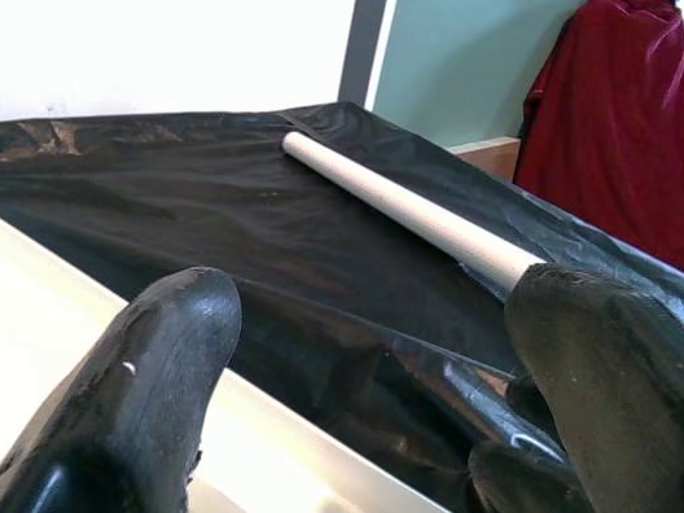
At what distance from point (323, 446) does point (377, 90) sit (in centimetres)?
90.7

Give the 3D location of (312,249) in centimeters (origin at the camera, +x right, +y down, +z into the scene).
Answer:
(-2.4, -0.6, 42.8)

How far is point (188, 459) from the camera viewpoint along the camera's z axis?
0.248 ft

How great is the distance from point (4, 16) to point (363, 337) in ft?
1.65

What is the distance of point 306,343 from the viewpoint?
1.050 feet

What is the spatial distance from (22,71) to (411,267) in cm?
47.7

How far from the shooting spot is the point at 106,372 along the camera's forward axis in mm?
62

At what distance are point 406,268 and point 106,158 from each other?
1.010ft

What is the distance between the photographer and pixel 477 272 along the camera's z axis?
0.44 metres

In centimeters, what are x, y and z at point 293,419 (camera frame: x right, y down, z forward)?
(-2.2, 7.4, 23.8)

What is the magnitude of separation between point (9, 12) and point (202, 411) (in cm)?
61.3

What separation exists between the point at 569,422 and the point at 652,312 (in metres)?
0.02

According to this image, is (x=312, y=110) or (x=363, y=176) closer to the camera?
(x=363, y=176)

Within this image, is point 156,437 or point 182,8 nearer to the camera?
point 156,437

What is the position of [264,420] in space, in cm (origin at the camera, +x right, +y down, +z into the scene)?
(-3.6, 7.7, 24.4)

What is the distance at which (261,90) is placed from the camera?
0.81 m

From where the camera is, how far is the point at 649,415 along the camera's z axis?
2.49 inches

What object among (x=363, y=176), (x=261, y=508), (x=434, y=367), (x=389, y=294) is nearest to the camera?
(x=261, y=508)

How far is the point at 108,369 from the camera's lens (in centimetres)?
6.2

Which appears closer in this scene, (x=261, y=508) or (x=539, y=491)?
(x=539, y=491)

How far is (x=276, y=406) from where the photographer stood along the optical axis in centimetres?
24.1

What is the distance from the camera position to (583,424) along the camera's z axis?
0.08 meters

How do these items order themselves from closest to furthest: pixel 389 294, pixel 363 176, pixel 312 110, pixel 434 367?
pixel 434 367, pixel 389 294, pixel 363 176, pixel 312 110
